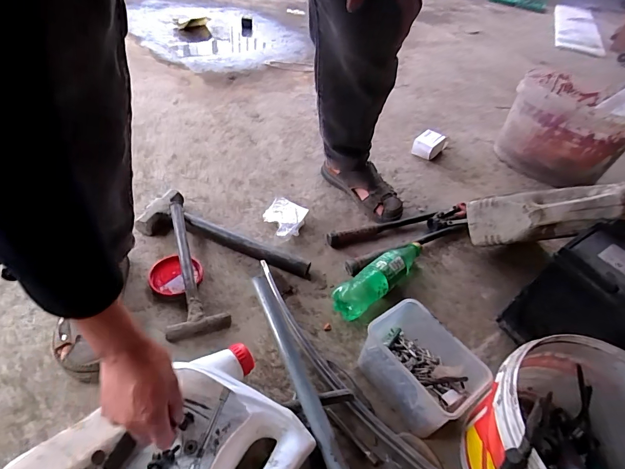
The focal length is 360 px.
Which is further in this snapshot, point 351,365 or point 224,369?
point 351,365

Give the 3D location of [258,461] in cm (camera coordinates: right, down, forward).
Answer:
(-7.2, 30.3, 48.6)

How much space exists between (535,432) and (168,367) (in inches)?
15.52

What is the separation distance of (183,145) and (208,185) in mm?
187

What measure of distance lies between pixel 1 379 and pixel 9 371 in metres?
0.013

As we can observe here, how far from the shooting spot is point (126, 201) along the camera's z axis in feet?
1.694

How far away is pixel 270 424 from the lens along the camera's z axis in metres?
0.449

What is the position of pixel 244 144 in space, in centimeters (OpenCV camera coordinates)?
(-19.5, -25.7, 104.1)

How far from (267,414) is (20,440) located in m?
0.327

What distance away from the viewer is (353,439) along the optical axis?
0.512m

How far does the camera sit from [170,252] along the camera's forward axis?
2.402 ft

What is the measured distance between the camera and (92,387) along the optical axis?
0.521 metres

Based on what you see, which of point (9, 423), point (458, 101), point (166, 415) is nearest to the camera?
point (166, 415)

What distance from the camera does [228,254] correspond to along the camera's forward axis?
2.419 feet

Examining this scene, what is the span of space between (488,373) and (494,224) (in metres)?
0.349

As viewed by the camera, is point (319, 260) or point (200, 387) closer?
point (200, 387)

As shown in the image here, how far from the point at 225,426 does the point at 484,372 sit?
366mm

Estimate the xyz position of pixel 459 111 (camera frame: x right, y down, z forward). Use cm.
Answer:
(56.0, -46.9, 138.6)

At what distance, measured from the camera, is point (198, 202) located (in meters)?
0.832

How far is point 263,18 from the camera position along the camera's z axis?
1.957m

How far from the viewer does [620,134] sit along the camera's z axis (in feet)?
3.015

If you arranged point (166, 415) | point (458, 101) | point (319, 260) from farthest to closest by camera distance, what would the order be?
point (458, 101) > point (319, 260) > point (166, 415)

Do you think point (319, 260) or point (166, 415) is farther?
point (319, 260)
